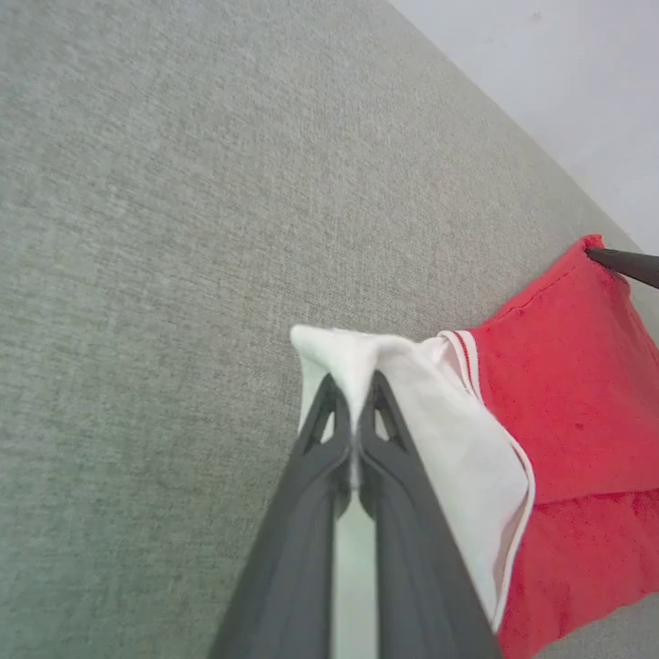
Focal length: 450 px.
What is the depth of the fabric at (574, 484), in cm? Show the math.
Physical span: about 17.0 cm
Edges: (491, 317), (633, 601)
Span in pixels = sqrt((633 - 491)^2 + (601 - 317)^2) = 318 px
Distance = focal length * physical span / span in pixels = 450 * 17.0 / 318 = 24.1 cm
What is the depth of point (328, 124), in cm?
19.9
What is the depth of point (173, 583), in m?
0.114
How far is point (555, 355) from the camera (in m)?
0.255
